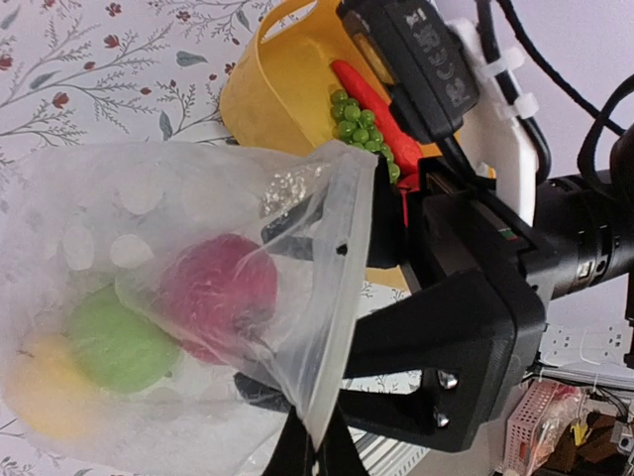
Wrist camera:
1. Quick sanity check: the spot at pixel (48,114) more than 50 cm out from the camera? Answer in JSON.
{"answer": false}
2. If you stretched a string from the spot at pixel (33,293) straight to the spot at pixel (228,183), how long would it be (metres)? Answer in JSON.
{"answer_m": 0.187}
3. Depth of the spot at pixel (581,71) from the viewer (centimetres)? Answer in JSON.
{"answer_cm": 43.9}
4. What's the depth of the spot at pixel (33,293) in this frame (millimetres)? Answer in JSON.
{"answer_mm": 200}
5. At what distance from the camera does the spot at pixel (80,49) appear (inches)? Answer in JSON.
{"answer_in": 8.9}
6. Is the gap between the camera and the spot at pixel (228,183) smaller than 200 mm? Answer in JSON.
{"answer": false}
